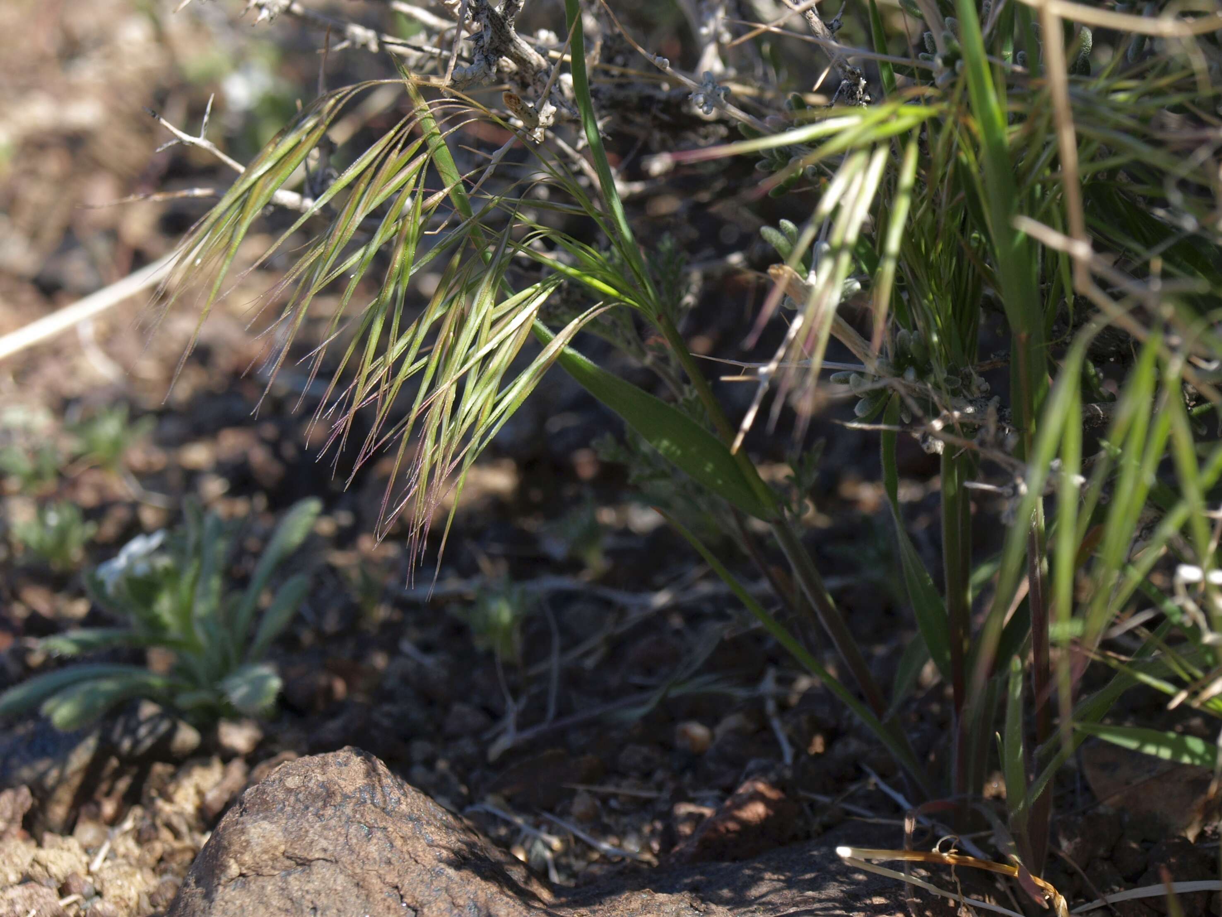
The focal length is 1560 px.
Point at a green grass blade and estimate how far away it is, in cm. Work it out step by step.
Position in the image: (913, 561)
Edge pixels: (891, 397), (947, 681)
Span in the image = sqrt((947 - 891)**2 + (681 - 397)**2) = 289 px
Physical span ~ 4.7 cm
Distance from the camera = focal length * physical span / span in the image = 1560 * 4.7 / 289 = 25.4 cm
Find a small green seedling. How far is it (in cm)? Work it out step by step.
Position in the image: (109, 435)
Edge pixels: (77, 451), (150, 417)
Span in the image = sqrt((150 - 77)**2 + (451 - 417)**2) = 81 px
Physical span ~ 2.1 cm
Distance from the camera = focal length * physical span / span in the image = 1560 * 2.1 / 81 = 40.4 cm
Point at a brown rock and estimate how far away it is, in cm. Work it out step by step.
Position in the image: (744, 826)
Edge pixels: (680, 857), (792, 801)
Span in the image = sqrt((792 - 680)**2 + (857 - 801)**2) = 125 px
Physical span ~ 2.2 cm
Distance from the camera = focal length * physical span / span in the image = 1560 * 2.2 / 125 = 27.5 cm
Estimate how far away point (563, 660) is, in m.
0.343
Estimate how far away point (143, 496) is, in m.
0.413
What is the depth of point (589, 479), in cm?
40.0
